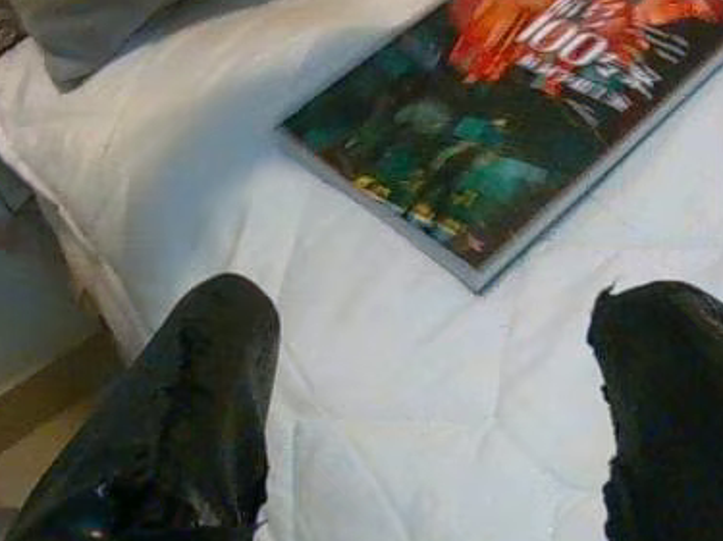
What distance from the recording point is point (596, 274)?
1.086ft

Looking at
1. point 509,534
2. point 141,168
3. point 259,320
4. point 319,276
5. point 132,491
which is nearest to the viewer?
point 132,491

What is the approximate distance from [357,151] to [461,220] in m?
0.073

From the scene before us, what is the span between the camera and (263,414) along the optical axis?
0.090m

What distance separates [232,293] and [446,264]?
250 mm

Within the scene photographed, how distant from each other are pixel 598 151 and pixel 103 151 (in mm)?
289

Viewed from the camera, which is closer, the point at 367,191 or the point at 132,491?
the point at 132,491

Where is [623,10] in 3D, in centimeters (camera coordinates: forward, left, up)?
(39.7, -13.4, 13.3)

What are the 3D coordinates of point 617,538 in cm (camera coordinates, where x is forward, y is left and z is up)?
(9.2, -3.0, -3.1)

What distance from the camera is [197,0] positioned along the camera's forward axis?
1.668 ft

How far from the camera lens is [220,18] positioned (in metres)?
0.491

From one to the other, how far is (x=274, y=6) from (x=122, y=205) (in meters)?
0.156

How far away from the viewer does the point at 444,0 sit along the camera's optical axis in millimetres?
439

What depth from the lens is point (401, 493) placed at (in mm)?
307

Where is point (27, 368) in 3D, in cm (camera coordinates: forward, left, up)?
(99.4, 41.7, -12.2)

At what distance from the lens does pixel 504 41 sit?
16.07 inches

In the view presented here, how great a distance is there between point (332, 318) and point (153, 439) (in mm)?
284

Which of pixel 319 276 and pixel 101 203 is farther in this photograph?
pixel 101 203

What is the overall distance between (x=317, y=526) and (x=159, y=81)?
0.285 meters

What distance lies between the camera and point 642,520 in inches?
3.36

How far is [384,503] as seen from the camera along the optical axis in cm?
30.9

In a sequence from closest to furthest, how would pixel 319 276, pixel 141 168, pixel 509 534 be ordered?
pixel 509 534 → pixel 319 276 → pixel 141 168

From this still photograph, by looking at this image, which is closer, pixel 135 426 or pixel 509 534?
pixel 135 426
